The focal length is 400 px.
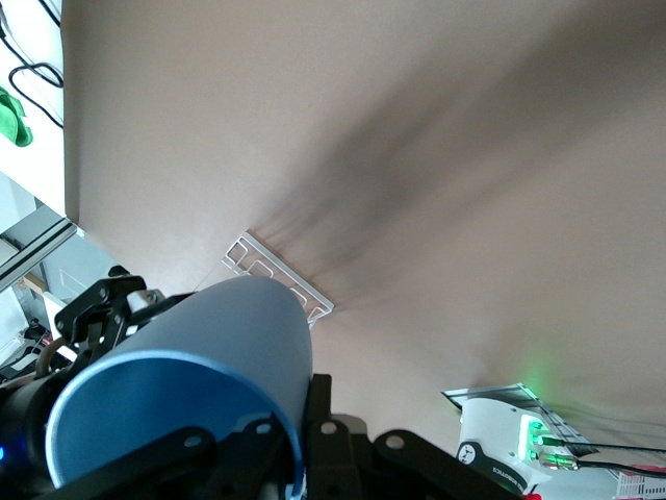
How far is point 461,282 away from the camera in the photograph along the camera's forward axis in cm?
59.5

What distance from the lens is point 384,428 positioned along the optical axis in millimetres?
1156

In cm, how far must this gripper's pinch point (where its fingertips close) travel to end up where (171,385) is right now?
6.3

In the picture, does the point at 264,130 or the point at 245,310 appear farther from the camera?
the point at 264,130

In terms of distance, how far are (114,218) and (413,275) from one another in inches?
29.99

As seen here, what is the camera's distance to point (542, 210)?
1.497 ft

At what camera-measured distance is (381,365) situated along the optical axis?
890 millimetres

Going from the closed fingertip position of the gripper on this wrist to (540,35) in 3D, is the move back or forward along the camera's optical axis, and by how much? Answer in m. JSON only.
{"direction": "forward", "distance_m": 0.178}

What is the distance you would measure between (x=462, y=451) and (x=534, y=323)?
0.299 m

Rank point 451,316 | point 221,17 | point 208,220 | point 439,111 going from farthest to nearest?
point 208,220
point 451,316
point 221,17
point 439,111

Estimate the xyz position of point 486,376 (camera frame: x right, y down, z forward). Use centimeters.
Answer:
(27.7, 23.0, 73.7)

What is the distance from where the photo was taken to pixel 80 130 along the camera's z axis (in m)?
0.778

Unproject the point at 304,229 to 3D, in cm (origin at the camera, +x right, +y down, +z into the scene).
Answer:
(-5.2, -3.7, 67.6)

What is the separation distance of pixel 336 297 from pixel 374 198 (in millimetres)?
277

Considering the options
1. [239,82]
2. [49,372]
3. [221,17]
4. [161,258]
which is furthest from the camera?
[161,258]

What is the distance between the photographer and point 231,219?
0.756 meters

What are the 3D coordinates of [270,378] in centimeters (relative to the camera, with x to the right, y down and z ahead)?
(-1.9, 3.7, 11.8)

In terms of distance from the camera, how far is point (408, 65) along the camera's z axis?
1.344 ft

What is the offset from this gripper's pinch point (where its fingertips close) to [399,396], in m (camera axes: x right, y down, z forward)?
(0.162, 0.286, 0.797)

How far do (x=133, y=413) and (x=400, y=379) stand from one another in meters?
0.809

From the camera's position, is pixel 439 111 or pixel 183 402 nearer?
pixel 183 402

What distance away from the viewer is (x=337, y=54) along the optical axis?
1.432 ft

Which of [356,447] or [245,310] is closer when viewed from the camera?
[356,447]

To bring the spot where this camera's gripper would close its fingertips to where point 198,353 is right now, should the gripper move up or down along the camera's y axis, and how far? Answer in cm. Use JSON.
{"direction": "up", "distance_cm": 3.2}

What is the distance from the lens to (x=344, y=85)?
1.505 feet

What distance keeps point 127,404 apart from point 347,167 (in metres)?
0.435

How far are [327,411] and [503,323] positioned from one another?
0.555 metres
